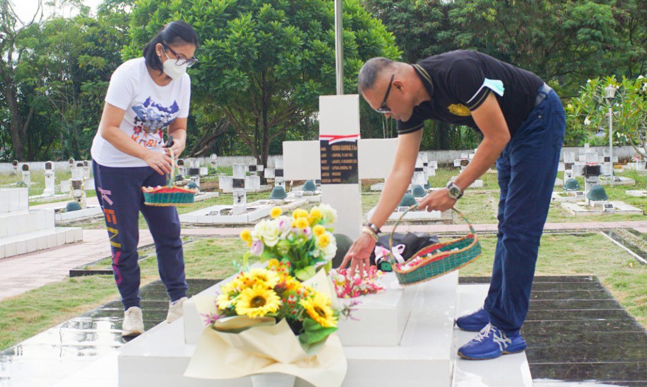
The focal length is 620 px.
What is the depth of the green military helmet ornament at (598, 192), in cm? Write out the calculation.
Edges: (586, 195), (607, 195)
Real span ≈ 37.4 cm
Span in pixels = 607 − 586 = 21 px
Depth = focal length × real span ÷ span in pixels = 620 × 37.4 ÷ 21 = 1104.2 cm
